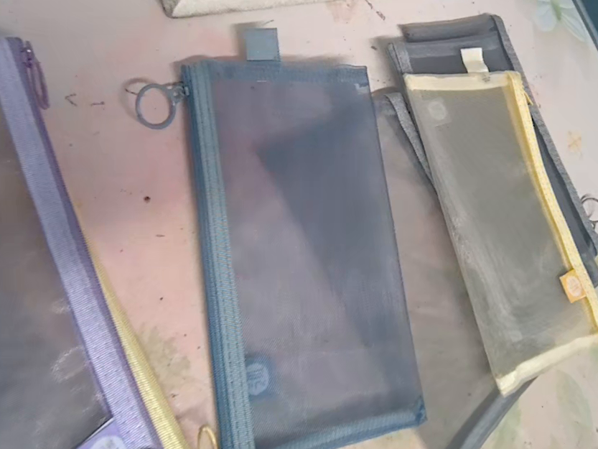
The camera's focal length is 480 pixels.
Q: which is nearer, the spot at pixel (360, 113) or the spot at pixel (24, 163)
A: Between the spot at pixel (24, 163) and the spot at pixel (360, 113), the nearer to the camera turns out to be the spot at pixel (24, 163).
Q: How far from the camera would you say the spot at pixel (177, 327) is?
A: The z-distance from the camera to the spot at pixel (177, 327) is 11.0 in.
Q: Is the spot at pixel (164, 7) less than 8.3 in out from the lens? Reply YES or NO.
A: NO
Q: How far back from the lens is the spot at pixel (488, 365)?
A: From the lens, the spot at pixel (488, 365) is about 13.2 in away.
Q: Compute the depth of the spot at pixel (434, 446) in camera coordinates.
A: In this image, the depth of the spot at pixel (434, 446) is roughly 12.2 in.
